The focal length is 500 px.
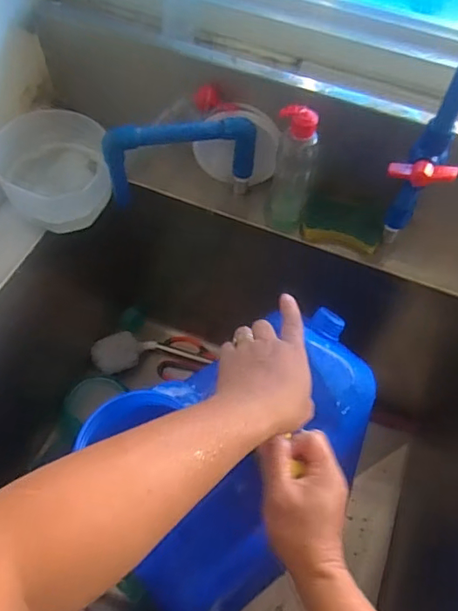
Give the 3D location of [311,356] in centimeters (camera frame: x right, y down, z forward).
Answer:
(8.4, 5.2, 50.8)

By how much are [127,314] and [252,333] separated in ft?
1.756

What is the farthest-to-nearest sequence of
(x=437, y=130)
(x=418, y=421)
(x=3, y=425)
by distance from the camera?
(x=418, y=421), (x=3, y=425), (x=437, y=130)

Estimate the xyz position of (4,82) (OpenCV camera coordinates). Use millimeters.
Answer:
(-286, -285, 638)

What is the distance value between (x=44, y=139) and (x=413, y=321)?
0.751 meters

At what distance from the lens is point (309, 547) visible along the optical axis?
0.401 m

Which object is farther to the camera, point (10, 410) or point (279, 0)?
point (10, 410)

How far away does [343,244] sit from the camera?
63.3 centimetres

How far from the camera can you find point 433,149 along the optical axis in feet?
1.670

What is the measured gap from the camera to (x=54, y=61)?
680 mm

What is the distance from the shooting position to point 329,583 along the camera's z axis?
38.8 cm

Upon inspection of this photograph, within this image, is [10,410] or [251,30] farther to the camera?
[10,410]

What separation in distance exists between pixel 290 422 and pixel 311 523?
82mm

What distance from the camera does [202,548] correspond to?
1.610 feet

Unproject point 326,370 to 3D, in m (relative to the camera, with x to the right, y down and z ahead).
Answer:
(0.100, 0.067, 0.512)

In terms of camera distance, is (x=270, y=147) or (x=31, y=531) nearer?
(x=31, y=531)

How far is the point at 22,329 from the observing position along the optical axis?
0.681 metres

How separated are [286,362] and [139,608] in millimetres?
476

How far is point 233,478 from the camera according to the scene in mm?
454

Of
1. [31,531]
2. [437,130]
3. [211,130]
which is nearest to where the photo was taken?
[31,531]

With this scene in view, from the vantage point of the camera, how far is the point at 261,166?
63.6cm

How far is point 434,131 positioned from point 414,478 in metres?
0.572

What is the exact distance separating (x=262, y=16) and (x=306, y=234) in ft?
0.899
